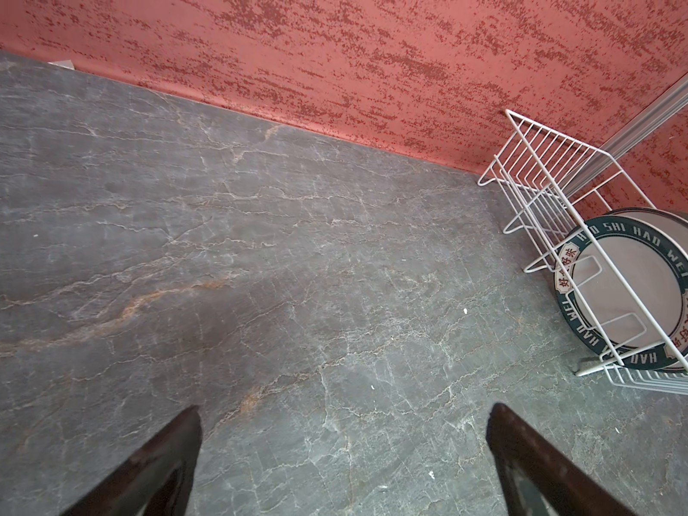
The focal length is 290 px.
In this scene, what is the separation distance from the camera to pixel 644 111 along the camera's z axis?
23.30 inches

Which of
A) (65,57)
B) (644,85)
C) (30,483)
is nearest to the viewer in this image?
(30,483)

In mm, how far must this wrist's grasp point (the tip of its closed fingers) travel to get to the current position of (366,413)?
177

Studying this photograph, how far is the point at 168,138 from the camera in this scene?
32.9 centimetres

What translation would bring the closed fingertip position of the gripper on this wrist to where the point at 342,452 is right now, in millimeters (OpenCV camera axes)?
(-1, 93, 136)

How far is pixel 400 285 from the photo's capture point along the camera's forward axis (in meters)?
0.348

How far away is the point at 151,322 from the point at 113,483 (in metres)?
0.187

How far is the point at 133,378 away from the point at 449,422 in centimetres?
26.9

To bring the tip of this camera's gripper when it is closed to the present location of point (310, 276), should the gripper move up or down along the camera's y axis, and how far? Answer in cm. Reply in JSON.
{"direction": "up", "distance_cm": 3.3}

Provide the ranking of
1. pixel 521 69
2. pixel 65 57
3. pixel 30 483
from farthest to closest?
pixel 521 69 > pixel 65 57 > pixel 30 483

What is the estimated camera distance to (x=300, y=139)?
16.69 inches

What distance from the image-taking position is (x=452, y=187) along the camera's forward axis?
0.526 meters

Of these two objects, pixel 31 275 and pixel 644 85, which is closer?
pixel 31 275

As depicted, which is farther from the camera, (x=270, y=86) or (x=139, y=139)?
(x=270, y=86)

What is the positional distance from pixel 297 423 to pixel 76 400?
0.145 m

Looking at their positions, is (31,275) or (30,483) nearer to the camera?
(30,483)

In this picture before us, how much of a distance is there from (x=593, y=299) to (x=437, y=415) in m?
0.301

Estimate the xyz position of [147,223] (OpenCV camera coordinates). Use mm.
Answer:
(-179, -30, 265)

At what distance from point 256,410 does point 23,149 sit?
295 millimetres

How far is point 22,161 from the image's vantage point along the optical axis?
0.251 m

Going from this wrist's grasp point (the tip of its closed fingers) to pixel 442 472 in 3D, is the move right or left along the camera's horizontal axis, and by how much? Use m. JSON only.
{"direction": "right", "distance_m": 0.086}

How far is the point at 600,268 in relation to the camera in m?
0.392

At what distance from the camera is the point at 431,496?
238 millimetres

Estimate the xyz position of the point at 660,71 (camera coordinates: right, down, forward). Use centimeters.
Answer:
(57.4, -31.6, 52.2)

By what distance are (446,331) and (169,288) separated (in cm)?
28.7

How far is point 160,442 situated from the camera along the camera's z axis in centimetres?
7.7

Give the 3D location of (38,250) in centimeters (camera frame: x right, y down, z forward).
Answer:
(-23.2, -0.6, 22.1)
